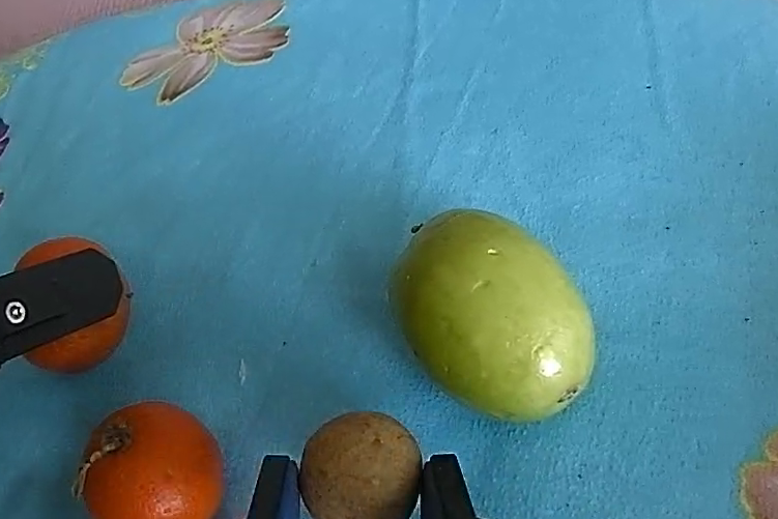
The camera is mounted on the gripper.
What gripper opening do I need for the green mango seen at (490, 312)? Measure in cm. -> Looks like 3.5 cm.
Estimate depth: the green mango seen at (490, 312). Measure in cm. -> Depth: 12.3 cm.
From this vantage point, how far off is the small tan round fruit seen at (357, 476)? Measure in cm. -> The small tan round fruit seen at (357, 476) sits about 11.6 cm away.
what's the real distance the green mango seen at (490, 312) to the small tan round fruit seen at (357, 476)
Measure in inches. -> I'd say 1.6 in.
